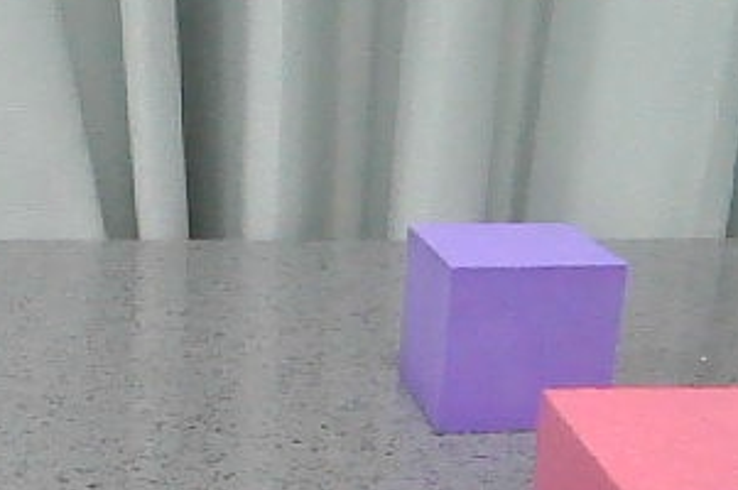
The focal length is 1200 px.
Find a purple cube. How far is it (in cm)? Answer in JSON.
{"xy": [513, 309], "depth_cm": 39.9}
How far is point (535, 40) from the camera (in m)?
0.683
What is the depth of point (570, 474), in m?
0.271
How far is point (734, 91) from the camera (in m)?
0.663
